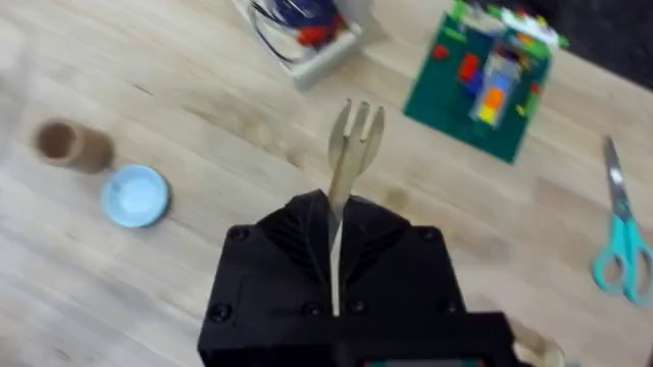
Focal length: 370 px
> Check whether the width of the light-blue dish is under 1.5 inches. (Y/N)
N
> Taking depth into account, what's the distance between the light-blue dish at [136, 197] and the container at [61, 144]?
4.3 inches
